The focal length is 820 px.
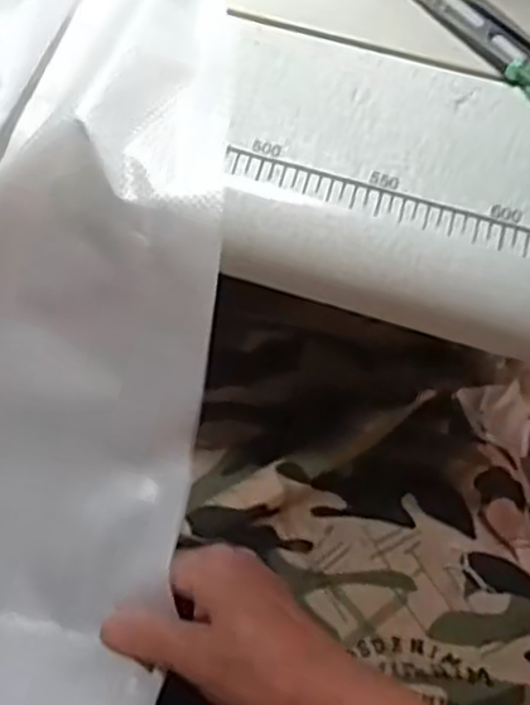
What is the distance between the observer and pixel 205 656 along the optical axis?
364mm

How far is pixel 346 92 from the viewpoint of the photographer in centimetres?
34.6

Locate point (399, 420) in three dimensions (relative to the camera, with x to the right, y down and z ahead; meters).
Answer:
(0.076, 0.037, 0.494)

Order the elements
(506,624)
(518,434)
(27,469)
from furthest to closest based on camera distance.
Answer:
(518,434), (506,624), (27,469)

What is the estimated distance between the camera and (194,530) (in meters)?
0.440

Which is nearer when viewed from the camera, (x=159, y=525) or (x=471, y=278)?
(x=471, y=278)

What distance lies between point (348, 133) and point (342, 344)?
8.78 inches

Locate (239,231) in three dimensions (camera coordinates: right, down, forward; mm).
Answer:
(-11, -51, 336)

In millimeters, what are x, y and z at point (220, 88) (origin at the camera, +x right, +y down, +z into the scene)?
(-19, -113, 337)

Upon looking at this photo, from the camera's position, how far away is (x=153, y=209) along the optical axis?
1.076 feet

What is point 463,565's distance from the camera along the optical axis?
46.1cm

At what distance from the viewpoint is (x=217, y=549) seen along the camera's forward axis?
400 millimetres

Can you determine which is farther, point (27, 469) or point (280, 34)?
point (27, 469)

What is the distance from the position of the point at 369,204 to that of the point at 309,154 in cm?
3.2

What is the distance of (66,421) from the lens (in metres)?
0.400

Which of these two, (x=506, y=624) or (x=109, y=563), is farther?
(x=506, y=624)

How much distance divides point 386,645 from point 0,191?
0.982 feet

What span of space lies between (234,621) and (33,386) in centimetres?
14.1

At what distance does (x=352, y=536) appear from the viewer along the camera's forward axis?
1.577 feet

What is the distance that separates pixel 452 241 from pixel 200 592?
0.191m

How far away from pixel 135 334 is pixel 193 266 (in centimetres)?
4.8

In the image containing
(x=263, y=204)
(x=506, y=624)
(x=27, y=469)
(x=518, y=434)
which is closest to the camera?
(x=263, y=204)

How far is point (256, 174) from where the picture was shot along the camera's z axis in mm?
333
